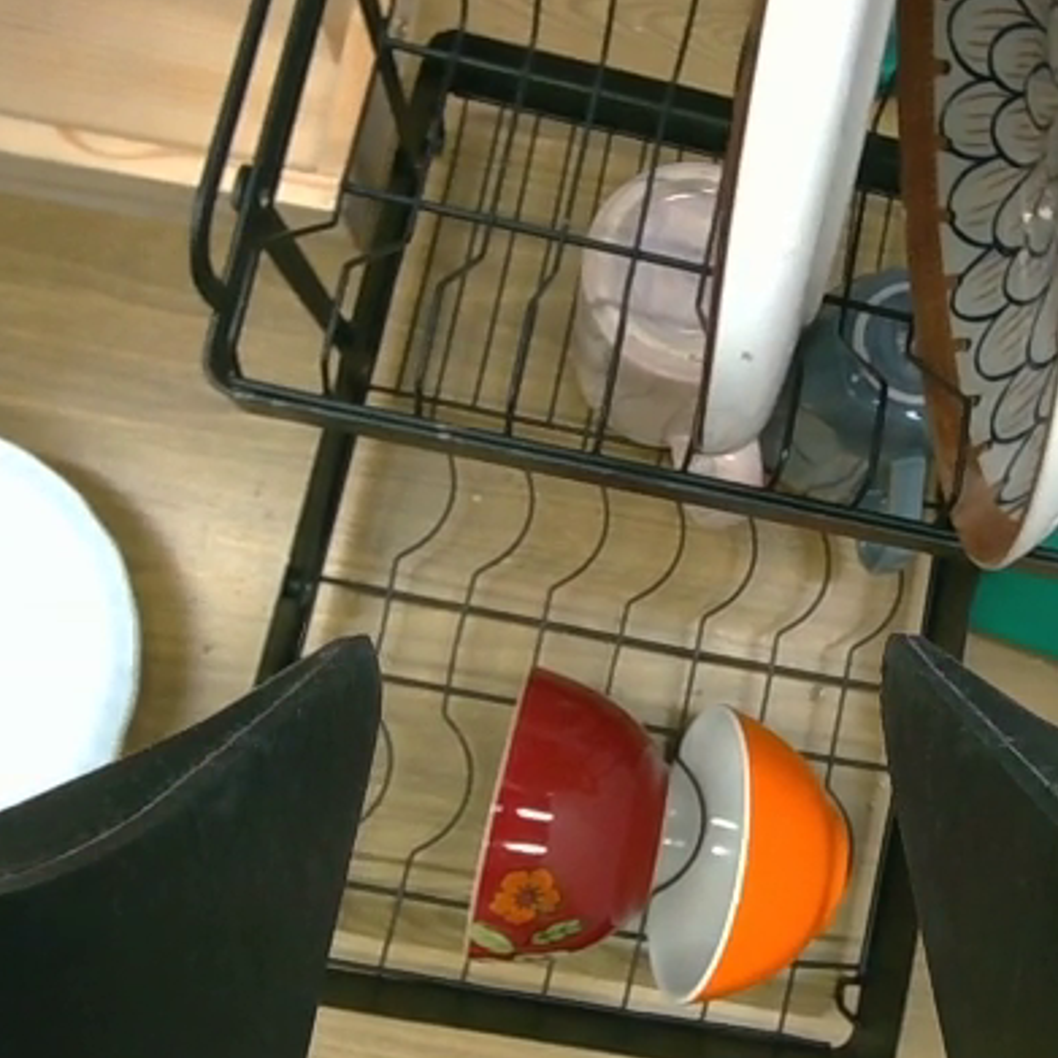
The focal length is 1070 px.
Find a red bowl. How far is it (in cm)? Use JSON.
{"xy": [569, 818], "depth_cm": 37.8}
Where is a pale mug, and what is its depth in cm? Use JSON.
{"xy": [642, 299], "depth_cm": 38.2}
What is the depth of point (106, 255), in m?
0.50
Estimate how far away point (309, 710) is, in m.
0.12
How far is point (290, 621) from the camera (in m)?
0.44
